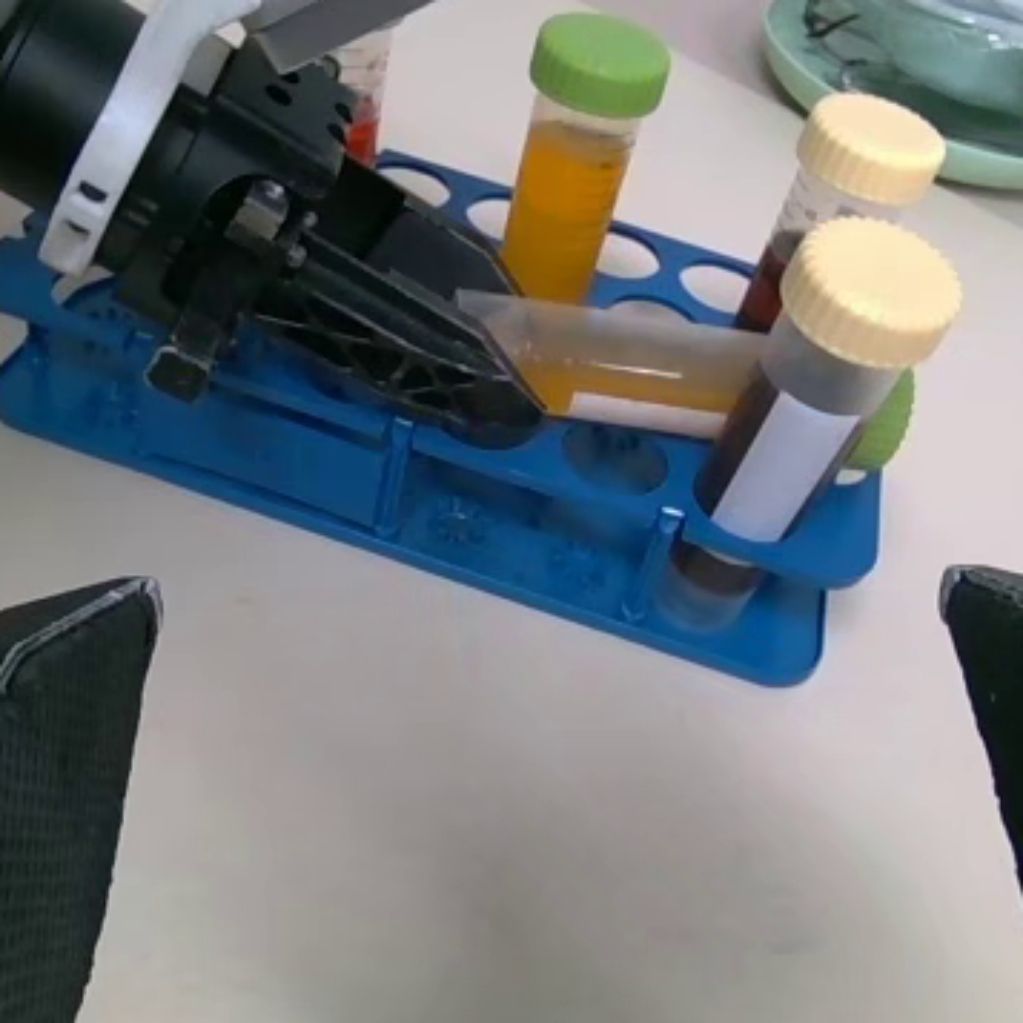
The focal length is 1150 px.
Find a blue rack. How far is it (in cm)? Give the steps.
Position in the image: (267, 448)
Edge pixels: (26, 336), (842, 587)
Span in the image = √((842 - 26)² + (587 - 336)²) = 854 px
Real span ≈ 23.5 cm
Distance from the camera = focal length × real span / span in the image = 1150 × 23.5 / 854 = 31.6 cm
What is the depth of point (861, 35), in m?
0.578
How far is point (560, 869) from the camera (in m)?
0.255
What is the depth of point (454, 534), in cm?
31.1
